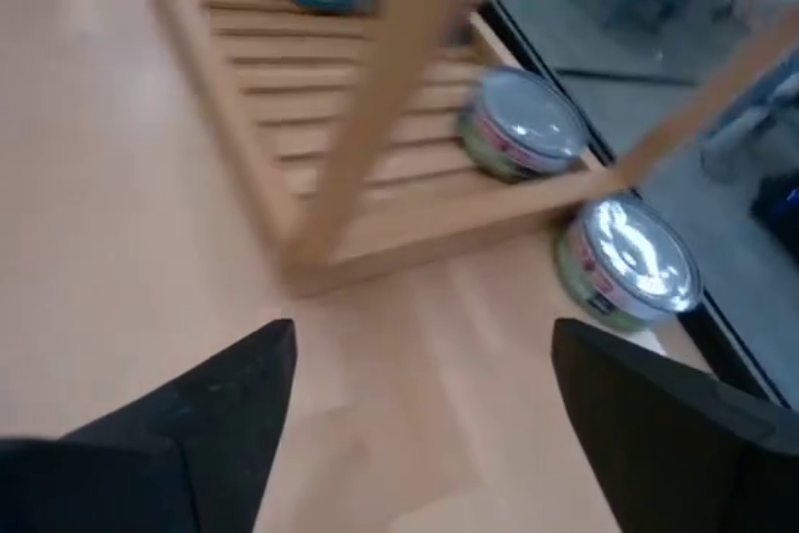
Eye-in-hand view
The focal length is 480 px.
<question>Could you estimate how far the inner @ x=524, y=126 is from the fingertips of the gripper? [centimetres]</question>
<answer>24.6cm</answer>
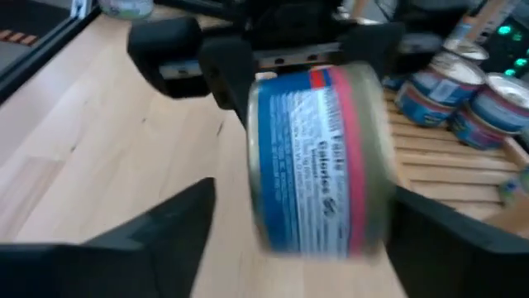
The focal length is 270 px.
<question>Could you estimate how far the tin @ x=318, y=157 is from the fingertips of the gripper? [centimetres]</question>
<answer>2.8cm</answer>
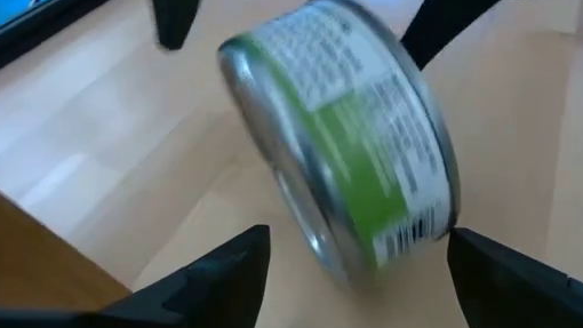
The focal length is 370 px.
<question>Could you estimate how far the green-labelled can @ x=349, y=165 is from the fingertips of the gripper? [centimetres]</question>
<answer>3.6cm</answer>
